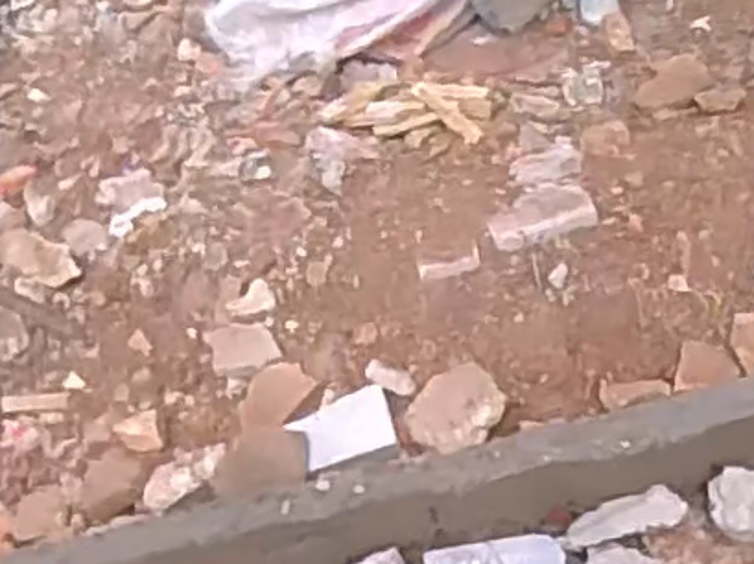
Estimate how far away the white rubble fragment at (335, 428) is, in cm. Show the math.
Opposite edges: (286, 429), (382, 387)
Real size ≈ 17.3 cm
Size in pixels = √((382 − 286)² + (429 − 387)²) = 105 px
Focal length ≈ 1050 px
Distance from the camera = focal length × real size ÷ size in pixels = 1050 × 17.3 ÷ 105 = 173.0 cm
